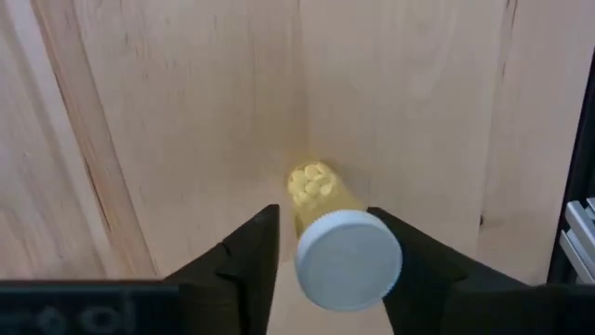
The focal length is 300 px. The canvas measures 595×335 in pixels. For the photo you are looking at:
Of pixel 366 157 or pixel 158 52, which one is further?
pixel 366 157

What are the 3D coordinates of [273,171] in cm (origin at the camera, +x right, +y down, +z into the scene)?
(-1.2, 0.1, 13.5)

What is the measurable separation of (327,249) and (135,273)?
10.5cm

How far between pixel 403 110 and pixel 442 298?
98 mm

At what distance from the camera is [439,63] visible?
0.450 feet

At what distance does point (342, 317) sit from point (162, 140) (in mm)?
133

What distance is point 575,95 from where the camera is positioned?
15.9 centimetres

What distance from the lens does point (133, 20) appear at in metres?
0.107

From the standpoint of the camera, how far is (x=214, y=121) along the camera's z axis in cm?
12.3

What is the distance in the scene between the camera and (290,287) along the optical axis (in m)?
0.155

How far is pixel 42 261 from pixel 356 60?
0.515 feet

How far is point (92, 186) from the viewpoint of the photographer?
12.0cm

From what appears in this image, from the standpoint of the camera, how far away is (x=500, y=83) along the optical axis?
147 mm

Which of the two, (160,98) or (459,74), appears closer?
(160,98)

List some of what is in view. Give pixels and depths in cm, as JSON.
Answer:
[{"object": "white cap", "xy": [349, 259], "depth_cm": 7.6}, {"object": "pill bottle", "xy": [324, 201], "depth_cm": 12.3}]

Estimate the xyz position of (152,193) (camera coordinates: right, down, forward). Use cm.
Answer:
(-6.2, 1.0, 12.6)

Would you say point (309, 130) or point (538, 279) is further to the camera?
point (538, 279)

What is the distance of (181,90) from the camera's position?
11.7 centimetres
